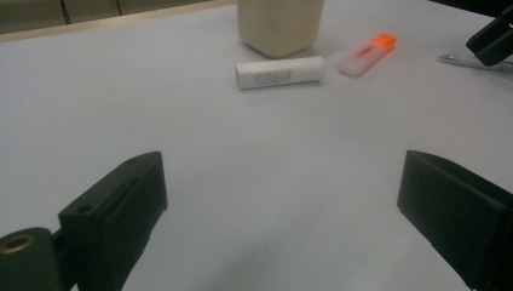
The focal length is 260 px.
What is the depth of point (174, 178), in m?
0.18
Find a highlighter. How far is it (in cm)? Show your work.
Location: (355, 63)
Endpoints: (362, 46), (374, 63)
Size in pixels = √((374 - 362)² + (63 - 46)²) = 21 px
Actual size ≈ 2.4 cm
Depth = focal length · actual size / size in pixels = 260 · 2.4 / 21 = 29.7 cm
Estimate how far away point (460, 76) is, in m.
0.30
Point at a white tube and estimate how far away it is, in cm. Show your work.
Location: (264, 74)
Endpoints: (238, 76), (323, 67)
Size in pixels = √((323 - 238)² + (76 - 67)²) = 85 px
Actual size ≈ 8.7 cm
Depth = focal length · actual size / size in pixels = 260 · 8.7 / 85 = 26.6 cm
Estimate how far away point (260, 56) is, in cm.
31.4
